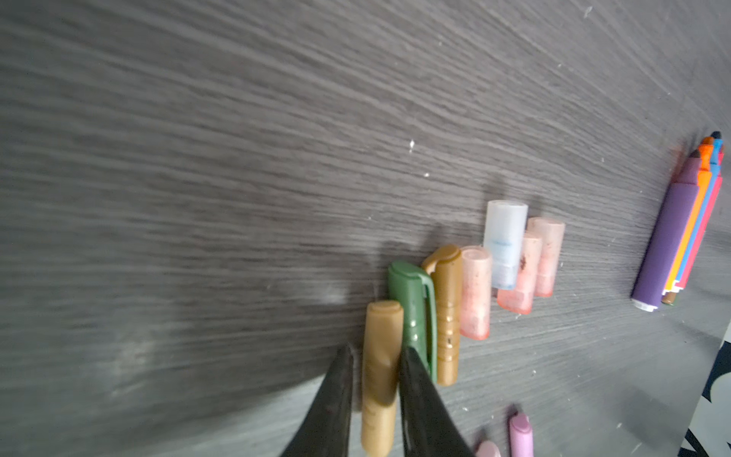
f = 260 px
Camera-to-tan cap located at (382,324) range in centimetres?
About 8.6 centimetres
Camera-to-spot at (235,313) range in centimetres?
About 7.8 centimetres
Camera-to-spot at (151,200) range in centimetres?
About 6.4 centimetres
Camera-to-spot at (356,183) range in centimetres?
About 8.7 centimetres
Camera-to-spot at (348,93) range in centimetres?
About 8.0 centimetres
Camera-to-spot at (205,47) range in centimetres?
About 6.3 centimetres
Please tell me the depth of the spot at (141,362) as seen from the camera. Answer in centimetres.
About 7.0 centimetres
